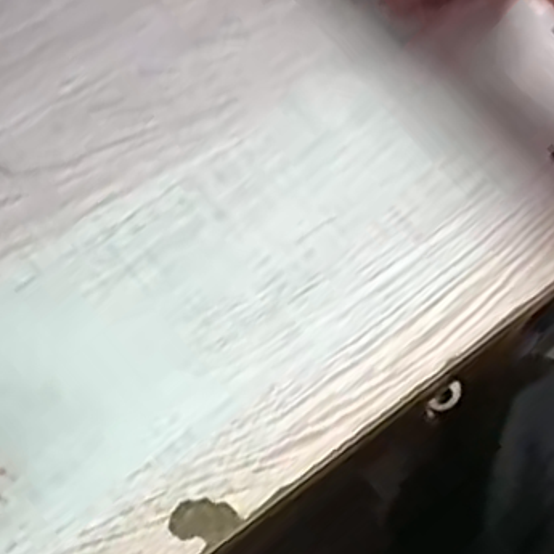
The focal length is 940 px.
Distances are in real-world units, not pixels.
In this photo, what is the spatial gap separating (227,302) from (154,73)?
0.127 m

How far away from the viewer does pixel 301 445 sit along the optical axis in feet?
1.246

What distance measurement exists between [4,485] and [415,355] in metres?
0.179

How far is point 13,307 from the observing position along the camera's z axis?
0.401 m

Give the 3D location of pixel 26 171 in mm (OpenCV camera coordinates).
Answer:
(-117, -50, 436)

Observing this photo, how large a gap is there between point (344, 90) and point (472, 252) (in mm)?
103

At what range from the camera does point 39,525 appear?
0.361 meters

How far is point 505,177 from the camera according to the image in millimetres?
448

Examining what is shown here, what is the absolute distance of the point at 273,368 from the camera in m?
0.401

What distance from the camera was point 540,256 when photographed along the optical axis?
0.423 meters

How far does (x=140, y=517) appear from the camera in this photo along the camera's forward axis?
36.6 centimetres

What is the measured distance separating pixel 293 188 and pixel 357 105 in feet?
0.179

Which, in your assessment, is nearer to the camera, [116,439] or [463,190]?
[116,439]

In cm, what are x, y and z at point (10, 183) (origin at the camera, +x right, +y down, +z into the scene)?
(-12.3, -4.3, 43.1)

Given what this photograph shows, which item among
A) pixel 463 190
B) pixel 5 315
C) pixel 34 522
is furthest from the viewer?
pixel 463 190

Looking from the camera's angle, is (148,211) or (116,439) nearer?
(116,439)

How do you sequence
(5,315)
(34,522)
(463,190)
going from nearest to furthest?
(34,522)
(5,315)
(463,190)

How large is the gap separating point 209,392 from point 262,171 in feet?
0.371

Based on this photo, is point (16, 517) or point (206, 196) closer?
point (16, 517)

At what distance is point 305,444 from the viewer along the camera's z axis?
37.9cm

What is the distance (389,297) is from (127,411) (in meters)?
0.124

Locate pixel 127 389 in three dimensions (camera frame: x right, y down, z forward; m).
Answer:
(-0.063, 0.047, 0.391)

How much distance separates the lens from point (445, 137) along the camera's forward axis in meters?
0.460
